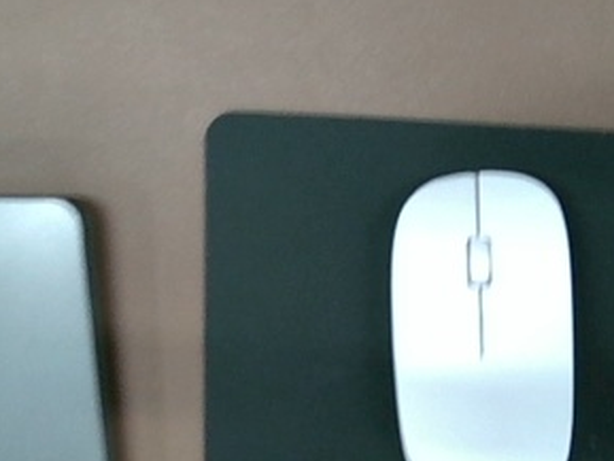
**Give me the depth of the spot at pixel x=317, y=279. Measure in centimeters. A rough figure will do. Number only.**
30

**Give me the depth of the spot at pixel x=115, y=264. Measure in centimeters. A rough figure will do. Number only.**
31

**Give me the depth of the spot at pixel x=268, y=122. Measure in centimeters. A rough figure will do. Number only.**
29

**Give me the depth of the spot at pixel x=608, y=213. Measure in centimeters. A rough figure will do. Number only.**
27

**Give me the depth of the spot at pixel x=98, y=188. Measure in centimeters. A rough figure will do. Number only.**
31

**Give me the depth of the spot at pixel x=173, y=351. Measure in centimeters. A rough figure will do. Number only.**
31

